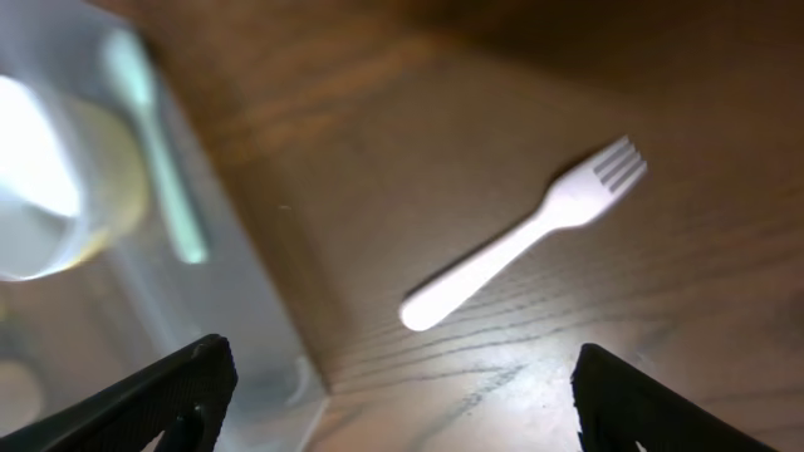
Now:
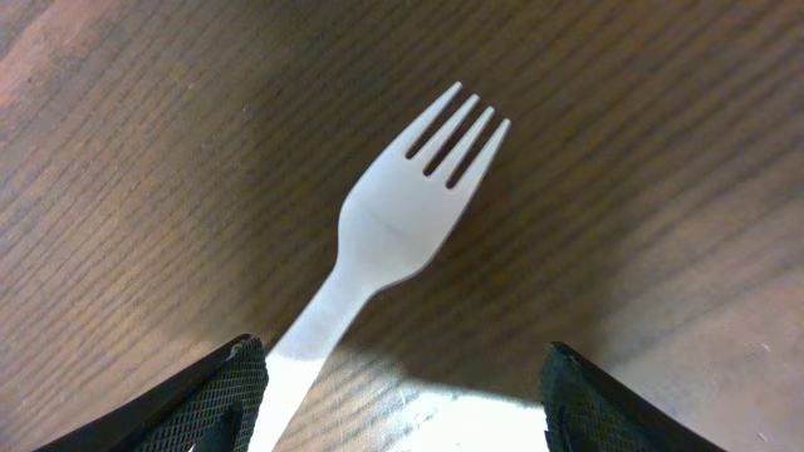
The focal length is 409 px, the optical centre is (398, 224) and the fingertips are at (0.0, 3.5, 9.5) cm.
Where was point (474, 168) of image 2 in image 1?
[624, 185]
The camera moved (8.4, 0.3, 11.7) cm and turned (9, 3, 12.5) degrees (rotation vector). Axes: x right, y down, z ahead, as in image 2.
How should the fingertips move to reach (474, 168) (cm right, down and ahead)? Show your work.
Match in image 1: (624, 185)
Lens distortion: small
Corrected for the turn = (624, 185) rotated by (-9, -3, -12.5) degrees = (588, 205)
Parallax in x = 588 - 474 = 114 px
Pixels from centre = 588 - 398 = 190 px
Depth = (focal length · move right - pixels from centre · move ahead) / parallax = (409 · 8.4 - 190 · 11.7) / 114 = (3435.6 - 2223) / 114 = 1212.6 / 114 = 10.6 cm
Right of the camera = (x - centre x) · depth / focal length = (474 - 398) · 10.6 / 409 = 2.0 cm
Down from the camera = (y - centre y) · depth / focal length = (168 - 224) · 10.6 / 409 = -1.5 cm
Offset = (right, down, depth) - fingertips = (2.0, -1.5, 10.6) - (0.0, 3.5, 9.5) = (2.0, -5.0, 1.1) cm
Between the fingers? no
